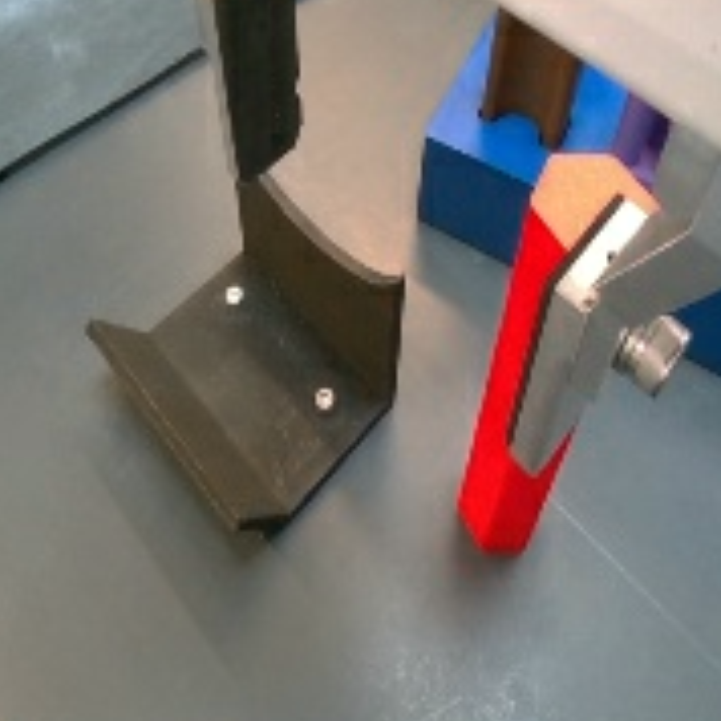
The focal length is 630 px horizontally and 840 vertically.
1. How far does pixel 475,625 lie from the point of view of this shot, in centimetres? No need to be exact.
29 cm, roughly.
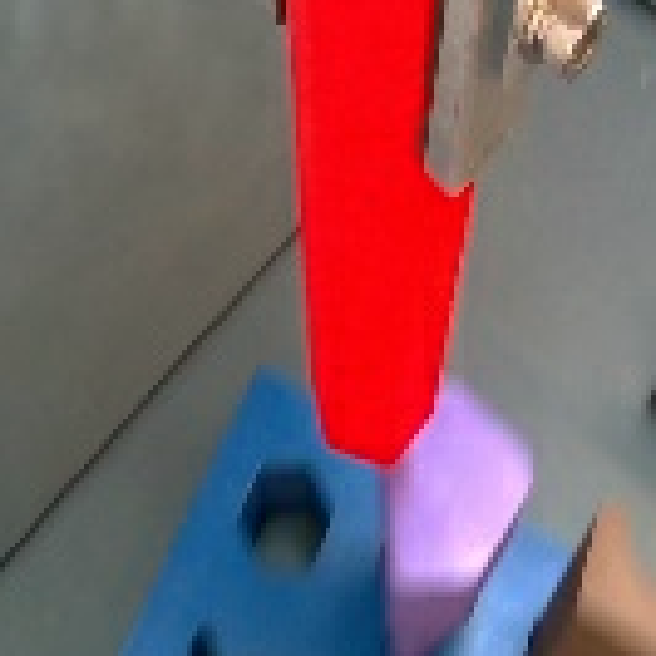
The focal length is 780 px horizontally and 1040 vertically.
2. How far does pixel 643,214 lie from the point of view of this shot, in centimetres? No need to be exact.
50 cm, roughly.
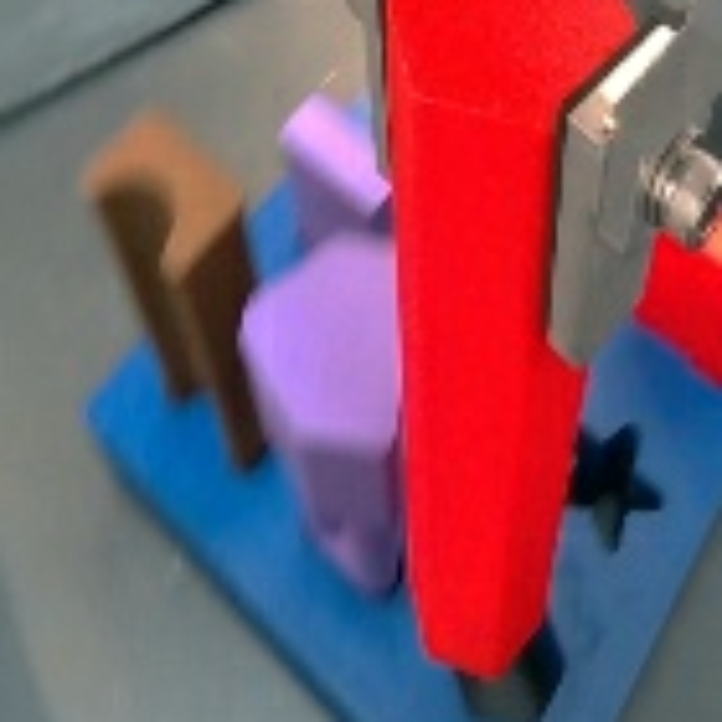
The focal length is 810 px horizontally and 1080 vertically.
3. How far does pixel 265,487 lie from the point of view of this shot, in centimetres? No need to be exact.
33 cm, roughly.
